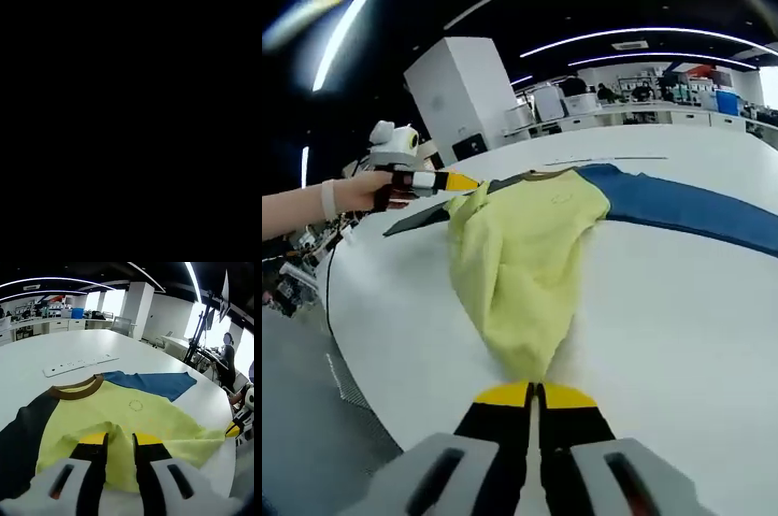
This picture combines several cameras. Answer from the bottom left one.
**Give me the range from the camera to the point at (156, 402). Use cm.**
~26.9 centimeters.

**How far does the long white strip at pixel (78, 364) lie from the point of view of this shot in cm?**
~33.2 centimeters.

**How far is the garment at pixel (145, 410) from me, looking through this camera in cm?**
~24.2 centimeters.

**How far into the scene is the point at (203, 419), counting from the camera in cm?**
~27.2 centimeters.

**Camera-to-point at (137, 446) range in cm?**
~8.7 centimeters.

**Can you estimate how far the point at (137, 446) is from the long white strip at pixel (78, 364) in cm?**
~32.2 centimeters.

